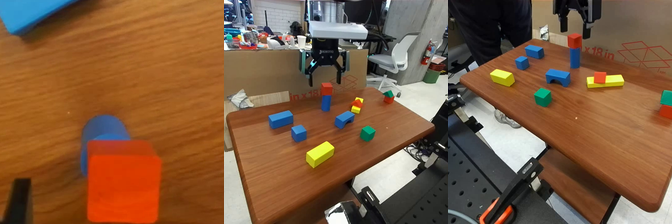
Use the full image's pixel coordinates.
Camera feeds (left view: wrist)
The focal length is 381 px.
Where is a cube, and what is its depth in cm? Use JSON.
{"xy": [123, 187], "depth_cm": 14.1}
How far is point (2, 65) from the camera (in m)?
0.229
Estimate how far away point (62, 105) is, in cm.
23.3
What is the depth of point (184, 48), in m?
0.220
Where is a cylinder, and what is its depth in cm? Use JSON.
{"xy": [103, 128], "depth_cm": 19.5}
